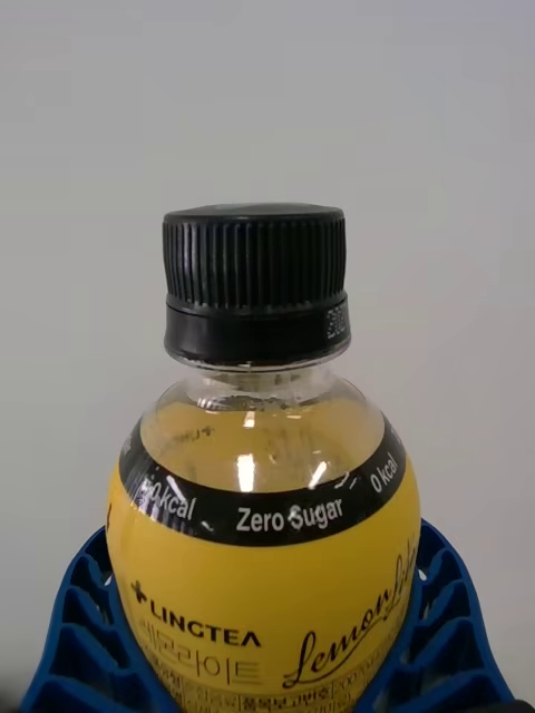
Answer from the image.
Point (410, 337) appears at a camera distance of 0.201m.
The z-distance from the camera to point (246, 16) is 0.191m.
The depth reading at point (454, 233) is 0.197m.
